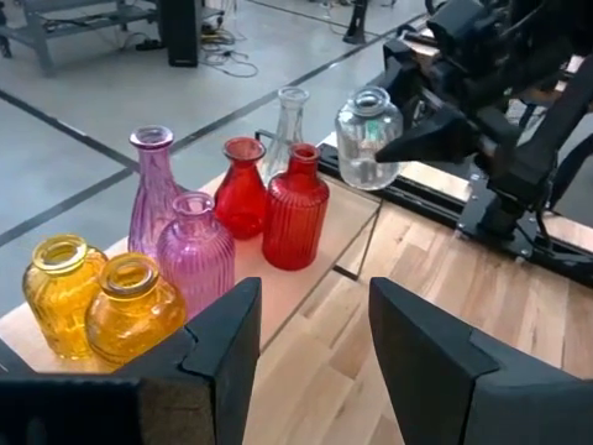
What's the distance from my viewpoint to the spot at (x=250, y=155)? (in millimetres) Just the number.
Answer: 398
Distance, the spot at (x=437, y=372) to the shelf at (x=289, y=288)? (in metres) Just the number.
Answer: 0.333
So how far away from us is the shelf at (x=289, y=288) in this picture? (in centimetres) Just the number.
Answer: 40.0
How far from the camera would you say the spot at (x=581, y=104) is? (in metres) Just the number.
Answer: 0.572
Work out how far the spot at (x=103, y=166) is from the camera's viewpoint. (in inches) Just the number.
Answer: 86.5
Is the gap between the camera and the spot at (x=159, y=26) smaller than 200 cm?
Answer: no
